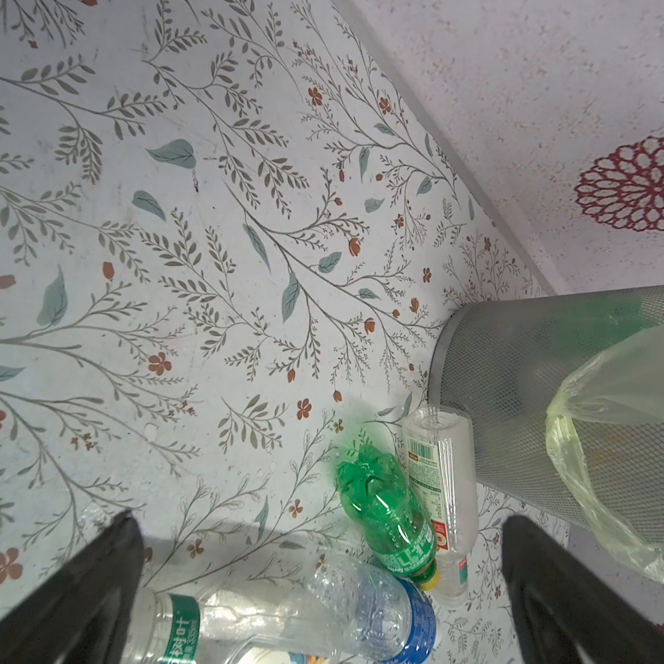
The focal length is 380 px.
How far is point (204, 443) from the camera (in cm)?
27.6
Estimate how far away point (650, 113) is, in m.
0.392
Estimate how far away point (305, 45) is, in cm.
33.0
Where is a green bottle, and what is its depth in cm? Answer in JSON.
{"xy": [379, 502], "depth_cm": 32.0}
